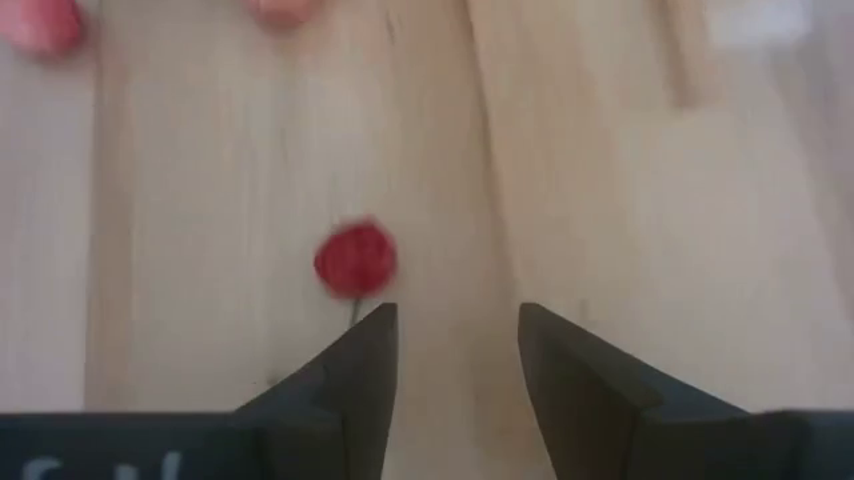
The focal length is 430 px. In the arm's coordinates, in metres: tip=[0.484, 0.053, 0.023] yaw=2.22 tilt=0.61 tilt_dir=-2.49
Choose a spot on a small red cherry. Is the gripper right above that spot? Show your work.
Small red cherry: pixel (356, 260)
Spot straight below the gripper: (456, 323)
Offset right in the picture: about -0.030 m
Offset up in the picture: about 0.018 m
Picture right, in the arm's axes = (cos(yaw), sin(yaw)) = (cos(2.22), sin(2.22)) = (-0.605, 0.797)
Picture up, in the arm's axes = (-sin(yaw), cos(yaw)) = (-0.797, -0.605)
Move = offset right * picture right + offset up * picture up = -0.030 * (-0.605, 0.797) + 0.018 * (-0.797, -0.605) = (0.004, -0.035) m
Goal = tip + move = (0.484, 0.053) + (0.004, -0.035) = (0.488, 0.018) m
Distance to move = sqrt(0.004^2 + (-0.035)^2) = 0.035 m
Lined up (within 0.02 m)? 0.035 >= 0.02, so no
